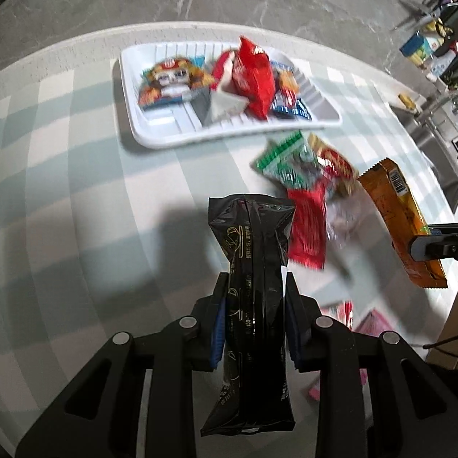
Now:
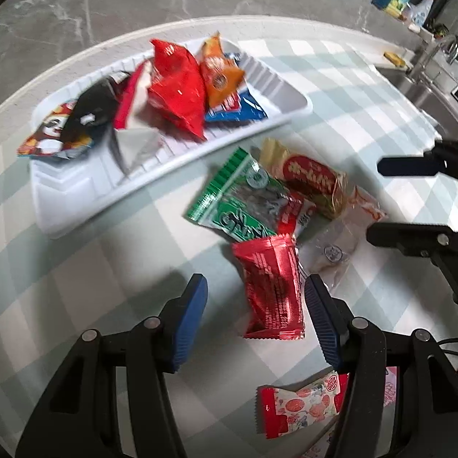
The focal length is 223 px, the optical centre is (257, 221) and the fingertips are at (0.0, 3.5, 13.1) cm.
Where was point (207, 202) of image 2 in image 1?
[271, 160]
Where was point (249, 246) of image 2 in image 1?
[297, 194]
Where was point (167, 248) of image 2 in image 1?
[236, 183]
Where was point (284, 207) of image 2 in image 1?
[319, 178]
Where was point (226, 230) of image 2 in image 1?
[282, 181]
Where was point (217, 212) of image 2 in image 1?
[277, 167]
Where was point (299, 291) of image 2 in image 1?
[327, 232]
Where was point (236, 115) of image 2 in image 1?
[291, 111]
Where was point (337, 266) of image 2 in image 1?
[349, 227]
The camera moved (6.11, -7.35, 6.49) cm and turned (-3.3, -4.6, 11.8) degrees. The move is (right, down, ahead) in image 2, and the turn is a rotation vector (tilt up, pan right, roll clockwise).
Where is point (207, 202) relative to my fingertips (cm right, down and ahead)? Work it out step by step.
Same point in image 1: (271, 160)
Lens distortion: small
Corrected for the turn = (271, 160) rotated by (3.3, 4.6, -11.8) degrees = (275, 142)
Parallax in x = 275 - 207 = 68 px
Pixels from centre = 275 - 257 = 18 px
Depth = (focal length * move right - pixels from centre * move ahead) / parallax = (223 * 6.11 - 18 * 6.49) / 68 = (1362.53 - 116.82) / 68 = 1245.71 / 68 = 18.3 cm
Right of the camera = (x - centre x) * depth / focal length = (207 - 257) * 18.3 / 223 = -4.1 cm
Down from the camera = (y - centre y) * depth / focal length = (202 - 221) * 18.3 / 223 = -1.6 cm
From the fingertips = (right, down, depth) - fingertips = (-4.1, -1.6, 18.3) - (0.0, 3.5, 13.1) = (-4.1, -5.1, 5.2) cm
Would closing now pinch that exact spot? no
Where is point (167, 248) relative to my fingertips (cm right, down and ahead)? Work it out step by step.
Same point in image 1: (236, 183)
Lens distortion: too large to triangulate
Depth by eye ~ 17.1 cm
Right of the camera ~ -7.4 cm
Down from the camera ~ 2.2 cm
From the fingertips = (right, down, depth) - fingertips = (-7.4, 2.2, 17.1) - (0.0, 3.5, 13.1) = (-7.4, -1.3, 4.0) cm
Would closing now pinch that exact spot? no
